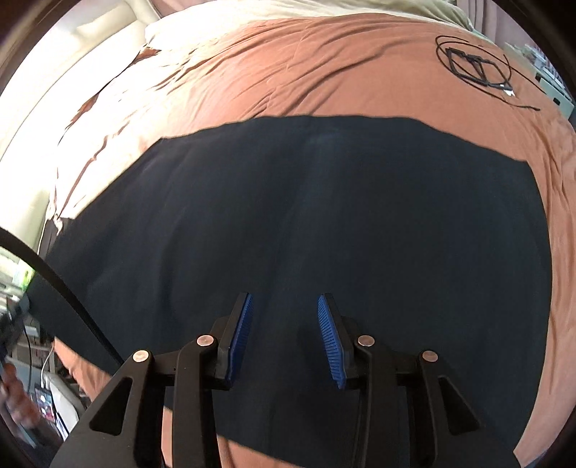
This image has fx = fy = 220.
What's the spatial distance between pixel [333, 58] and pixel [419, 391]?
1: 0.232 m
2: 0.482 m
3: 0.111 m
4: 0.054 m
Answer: 2
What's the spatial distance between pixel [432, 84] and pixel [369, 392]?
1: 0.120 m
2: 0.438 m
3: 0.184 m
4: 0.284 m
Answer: 2
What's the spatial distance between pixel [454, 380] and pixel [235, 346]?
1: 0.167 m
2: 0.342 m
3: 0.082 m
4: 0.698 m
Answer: 3
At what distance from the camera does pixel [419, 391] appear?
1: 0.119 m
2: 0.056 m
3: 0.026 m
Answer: 2
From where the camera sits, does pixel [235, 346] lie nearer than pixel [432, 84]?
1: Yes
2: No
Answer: 1
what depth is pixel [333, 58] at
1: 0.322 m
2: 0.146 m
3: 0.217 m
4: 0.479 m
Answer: 1
